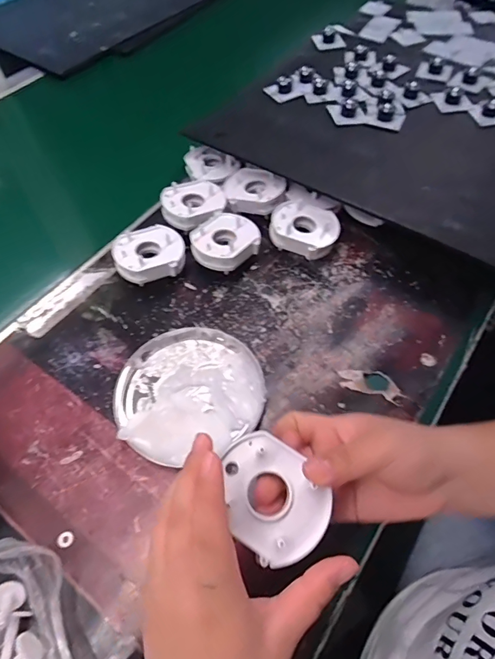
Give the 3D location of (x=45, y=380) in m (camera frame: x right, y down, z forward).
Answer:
(-0.189, 0.048, 0.387)

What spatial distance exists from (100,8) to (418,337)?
899 mm

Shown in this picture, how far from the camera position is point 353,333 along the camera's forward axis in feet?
1.322

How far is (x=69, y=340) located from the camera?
0.410 m

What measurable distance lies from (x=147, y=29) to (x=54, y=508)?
0.791 meters

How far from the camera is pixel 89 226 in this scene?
3.211 ft

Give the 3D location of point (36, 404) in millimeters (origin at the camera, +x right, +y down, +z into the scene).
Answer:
(-191, 68, 374)

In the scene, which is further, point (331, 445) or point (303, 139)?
point (303, 139)

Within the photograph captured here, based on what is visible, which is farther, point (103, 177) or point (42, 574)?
point (103, 177)

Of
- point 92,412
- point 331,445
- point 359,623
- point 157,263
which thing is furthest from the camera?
point 359,623

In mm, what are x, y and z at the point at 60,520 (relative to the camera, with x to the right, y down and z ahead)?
(-145, 148, 321)

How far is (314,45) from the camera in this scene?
0.645 metres

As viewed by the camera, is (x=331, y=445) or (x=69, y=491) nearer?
(x=331, y=445)

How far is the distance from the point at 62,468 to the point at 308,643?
0.740 ft

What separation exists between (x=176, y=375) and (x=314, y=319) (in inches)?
5.74

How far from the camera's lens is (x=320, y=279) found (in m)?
0.441

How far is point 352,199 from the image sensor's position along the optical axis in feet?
1.418

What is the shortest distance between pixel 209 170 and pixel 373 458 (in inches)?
15.73

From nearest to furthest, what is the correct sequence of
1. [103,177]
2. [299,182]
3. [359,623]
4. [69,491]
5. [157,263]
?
[69,491]
[157,263]
[299,182]
[359,623]
[103,177]

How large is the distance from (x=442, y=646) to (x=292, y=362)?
23.2cm

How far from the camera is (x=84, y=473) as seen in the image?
34.0 cm

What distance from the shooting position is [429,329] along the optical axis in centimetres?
40.5

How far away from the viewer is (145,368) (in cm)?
38.9
